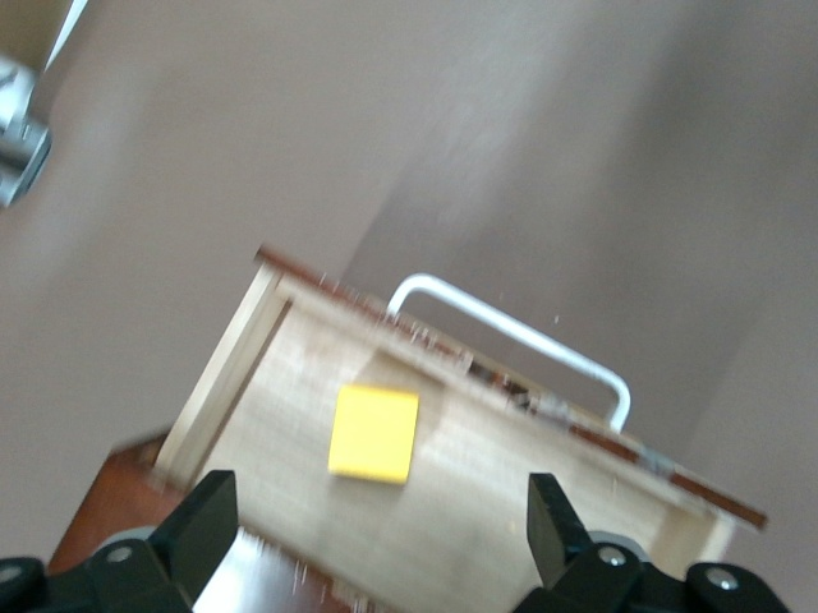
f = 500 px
<question>Width of the yellow block please. (Unit: cm) Just the number.</question>
<answer>4.9</answer>
<question>Checking: how far is the white handle from my camera right now (cm)? Just the number.</question>
<answer>46.4</answer>
<question>Taking depth into account, what's the distance between the yellow block @ (373, 431) and the white handle @ (495, 319) (cm)? Just the number.</question>
<answer>20.4</answer>
